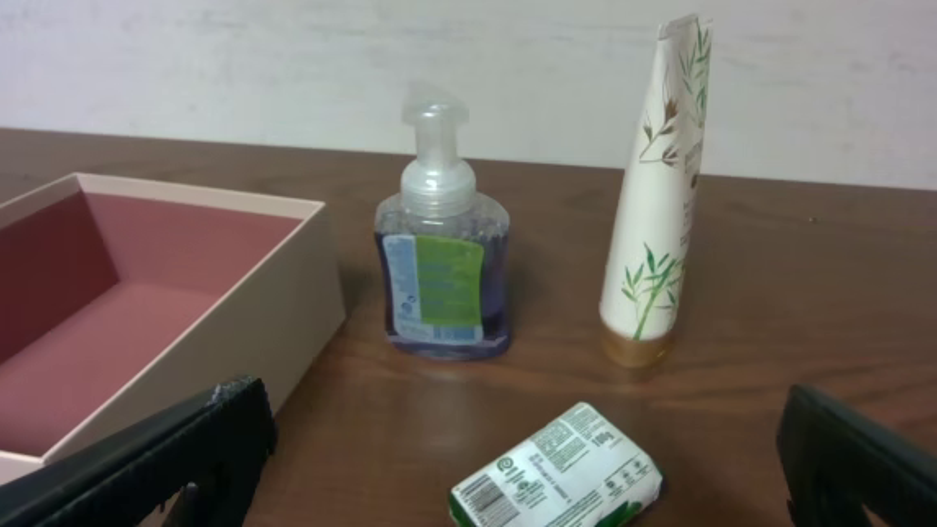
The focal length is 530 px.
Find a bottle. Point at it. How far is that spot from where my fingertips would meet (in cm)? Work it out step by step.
Where the fingertips would meet: pixel (515, 425), depth ≈ 9.5 cm
Bottle: pixel (443, 223), depth ≈ 29.2 cm
Forward = object depth - fingertip depth = 29.2 - 9.5 = 19.7 cm
Right of the fingertips ≈ -4.0 cm
Down from the fingertips ≈ -3.9 cm
Total distance = √(forward² + right² + down²) = √(19.7² + (-4.0)² + (-3.9)²) = 20.5 cm
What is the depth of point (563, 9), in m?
0.533
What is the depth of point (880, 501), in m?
0.067
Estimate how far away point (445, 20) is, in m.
0.553
